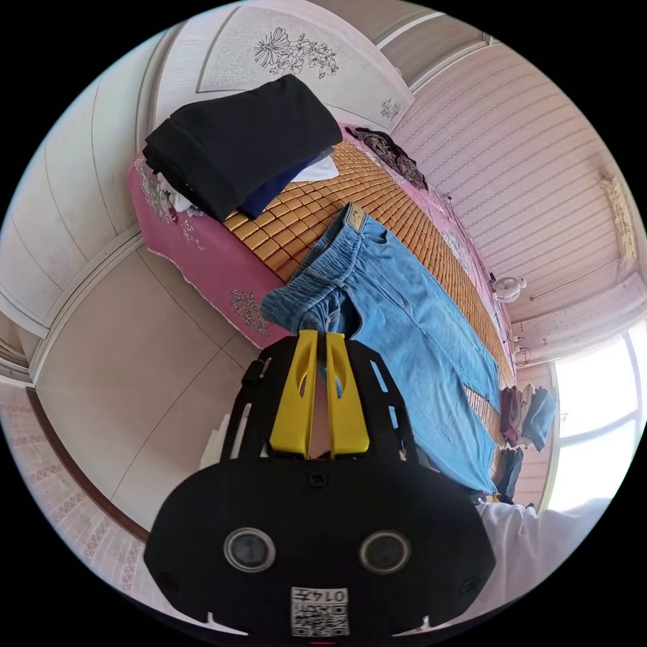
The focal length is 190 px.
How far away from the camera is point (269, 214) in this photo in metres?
0.305

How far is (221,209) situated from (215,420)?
28.48 inches

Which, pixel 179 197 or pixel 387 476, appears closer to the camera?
pixel 387 476

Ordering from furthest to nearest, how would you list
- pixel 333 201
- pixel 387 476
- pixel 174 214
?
pixel 333 201
pixel 174 214
pixel 387 476

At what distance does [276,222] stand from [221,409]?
2.271 feet

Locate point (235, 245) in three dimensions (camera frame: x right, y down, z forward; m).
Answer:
(-0.148, -0.138, 0.275)

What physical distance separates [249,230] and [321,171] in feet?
0.973

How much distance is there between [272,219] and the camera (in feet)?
1.005

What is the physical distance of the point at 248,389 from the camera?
0.078 m

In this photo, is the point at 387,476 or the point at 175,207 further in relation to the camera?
the point at 175,207

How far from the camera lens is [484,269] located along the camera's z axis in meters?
1.342

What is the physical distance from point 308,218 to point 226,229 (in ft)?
0.552

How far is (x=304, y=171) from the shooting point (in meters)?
0.364

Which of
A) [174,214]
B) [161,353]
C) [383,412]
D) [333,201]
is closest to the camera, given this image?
[383,412]

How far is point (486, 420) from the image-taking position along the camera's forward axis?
0.534 metres

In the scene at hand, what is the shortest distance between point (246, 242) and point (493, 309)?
1617 mm

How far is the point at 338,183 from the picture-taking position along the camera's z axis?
46.1 cm

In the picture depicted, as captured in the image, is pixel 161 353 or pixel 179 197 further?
pixel 161 353

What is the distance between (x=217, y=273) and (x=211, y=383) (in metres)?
0.494

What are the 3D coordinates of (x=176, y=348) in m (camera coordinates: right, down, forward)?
(-0.592, 0.076, 0.620)

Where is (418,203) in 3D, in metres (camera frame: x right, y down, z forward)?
(0.503, -0.680, 0.823)

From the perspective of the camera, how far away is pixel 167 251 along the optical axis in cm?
47.5

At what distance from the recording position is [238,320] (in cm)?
50.4
